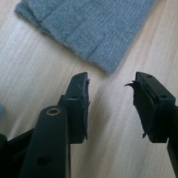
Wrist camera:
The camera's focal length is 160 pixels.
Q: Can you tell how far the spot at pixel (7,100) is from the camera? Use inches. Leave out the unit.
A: 4.9
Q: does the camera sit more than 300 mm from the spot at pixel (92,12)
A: No
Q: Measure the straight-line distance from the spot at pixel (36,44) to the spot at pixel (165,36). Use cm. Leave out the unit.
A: 12.3
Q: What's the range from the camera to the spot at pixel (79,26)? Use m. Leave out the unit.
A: 0.143
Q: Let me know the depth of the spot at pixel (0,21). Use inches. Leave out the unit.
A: 5.4
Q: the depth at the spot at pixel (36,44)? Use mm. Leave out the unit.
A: 137
